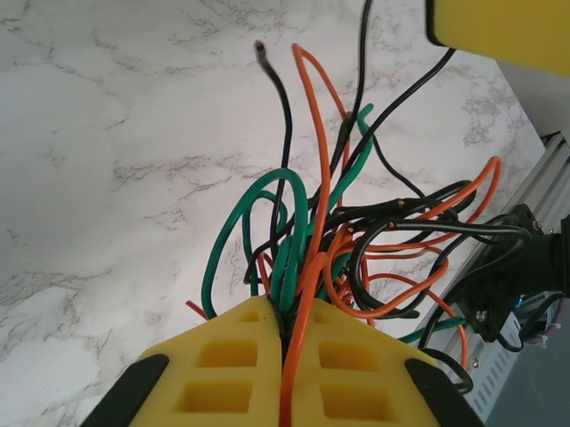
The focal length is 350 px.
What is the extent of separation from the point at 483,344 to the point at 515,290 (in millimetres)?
71

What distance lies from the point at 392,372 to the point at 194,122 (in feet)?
0.838

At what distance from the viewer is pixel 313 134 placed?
331 mm

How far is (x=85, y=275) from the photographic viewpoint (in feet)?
0.724

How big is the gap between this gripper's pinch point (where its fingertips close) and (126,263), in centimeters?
17.5

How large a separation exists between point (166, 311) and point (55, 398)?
76mm

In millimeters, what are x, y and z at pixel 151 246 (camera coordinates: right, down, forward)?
(-92, 24, 243)

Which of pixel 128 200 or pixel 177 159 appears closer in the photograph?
pixel 128 200

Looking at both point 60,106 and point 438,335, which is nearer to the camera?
point 60,106

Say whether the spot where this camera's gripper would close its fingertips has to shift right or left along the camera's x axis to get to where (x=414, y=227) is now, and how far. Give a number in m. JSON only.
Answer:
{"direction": "right", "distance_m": 0.038}

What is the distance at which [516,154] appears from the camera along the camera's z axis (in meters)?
0.496

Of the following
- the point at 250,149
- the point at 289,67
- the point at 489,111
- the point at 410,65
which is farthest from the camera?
the point at 489,111

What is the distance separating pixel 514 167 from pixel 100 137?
1.693ft

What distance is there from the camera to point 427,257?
36.6 cm

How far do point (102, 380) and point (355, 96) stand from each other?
333 millimetres

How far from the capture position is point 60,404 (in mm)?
201

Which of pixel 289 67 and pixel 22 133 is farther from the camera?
pixel 289 67

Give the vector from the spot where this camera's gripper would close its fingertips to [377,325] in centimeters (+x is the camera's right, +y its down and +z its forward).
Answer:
(8.5, 7.3, 22.3)

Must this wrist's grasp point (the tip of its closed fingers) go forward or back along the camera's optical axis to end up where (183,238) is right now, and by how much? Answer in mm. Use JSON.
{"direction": "forward", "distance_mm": 159}

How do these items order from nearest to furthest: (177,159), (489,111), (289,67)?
(177,159), (289,67), (489,111)

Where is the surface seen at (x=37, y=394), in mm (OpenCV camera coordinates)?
(-141, 104, 198)

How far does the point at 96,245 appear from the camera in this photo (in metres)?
0.227

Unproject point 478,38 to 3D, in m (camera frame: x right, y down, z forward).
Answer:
(0.046, -0.041, 0.082)

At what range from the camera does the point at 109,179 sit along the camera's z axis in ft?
0.786

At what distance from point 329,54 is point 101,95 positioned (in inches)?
9.03

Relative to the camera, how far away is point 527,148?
1.692 feet

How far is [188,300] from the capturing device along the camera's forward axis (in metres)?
0.247
